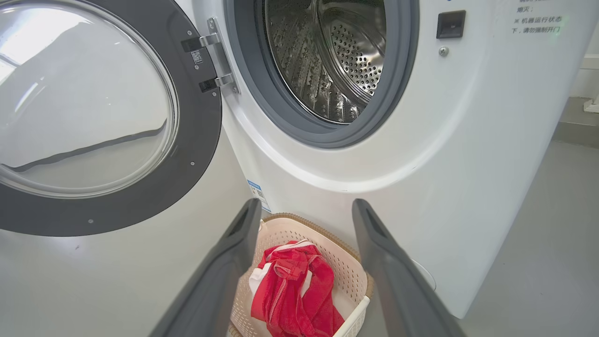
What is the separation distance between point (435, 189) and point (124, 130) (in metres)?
0.535

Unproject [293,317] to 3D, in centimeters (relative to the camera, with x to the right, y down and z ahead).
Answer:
(-1.0, 23.0, 40.0)

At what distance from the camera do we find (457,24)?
0.203m

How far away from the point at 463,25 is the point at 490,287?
1.628 feet

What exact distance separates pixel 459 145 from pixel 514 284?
0.416 metres

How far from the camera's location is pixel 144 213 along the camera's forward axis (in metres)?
0.496

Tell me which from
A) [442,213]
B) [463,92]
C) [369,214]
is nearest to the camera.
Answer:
[369,214]

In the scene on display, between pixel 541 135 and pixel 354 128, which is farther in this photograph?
pixel 354 128

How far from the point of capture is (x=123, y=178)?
45.3cm

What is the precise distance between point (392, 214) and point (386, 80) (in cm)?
19.8

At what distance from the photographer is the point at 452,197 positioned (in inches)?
10.99

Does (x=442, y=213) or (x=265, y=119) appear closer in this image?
(x=442, y=213)

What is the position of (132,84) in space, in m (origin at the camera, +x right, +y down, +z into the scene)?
(-0.300, -0.184, 0.408)

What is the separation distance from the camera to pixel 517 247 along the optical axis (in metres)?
0.508

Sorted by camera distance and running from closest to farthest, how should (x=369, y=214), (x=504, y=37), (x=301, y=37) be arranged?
1. (x=369, y=214)
2. (x=504, y=37)
3. (x=301, y=37)

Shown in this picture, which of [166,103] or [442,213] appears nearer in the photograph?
[442,213]

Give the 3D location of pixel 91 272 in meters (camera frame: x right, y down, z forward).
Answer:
(-0.612, 0.253, 0.655)

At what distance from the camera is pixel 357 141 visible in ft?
1.190

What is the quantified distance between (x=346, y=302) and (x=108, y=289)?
62.9 cm

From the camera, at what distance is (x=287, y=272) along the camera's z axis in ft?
1.237

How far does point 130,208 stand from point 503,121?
2.020ft

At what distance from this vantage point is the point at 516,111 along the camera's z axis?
19.4 centimetres

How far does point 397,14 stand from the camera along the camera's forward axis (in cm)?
22.9
